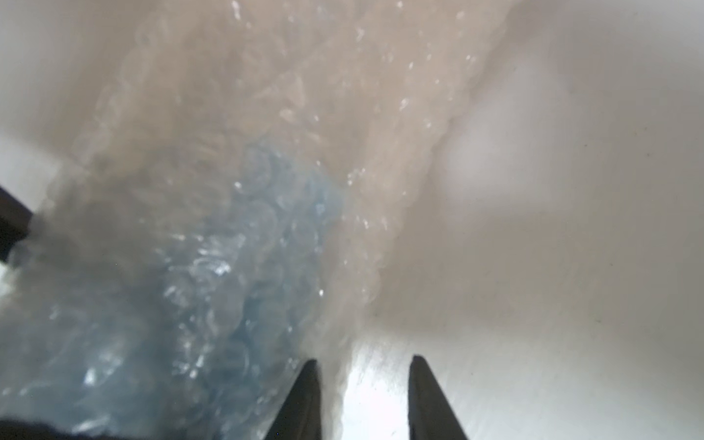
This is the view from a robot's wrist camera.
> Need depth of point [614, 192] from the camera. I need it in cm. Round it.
13 centimetres
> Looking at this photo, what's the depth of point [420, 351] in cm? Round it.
13 centimetres
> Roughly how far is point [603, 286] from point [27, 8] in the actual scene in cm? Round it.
24 centimetres
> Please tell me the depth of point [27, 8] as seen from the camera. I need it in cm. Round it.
12 centimetres
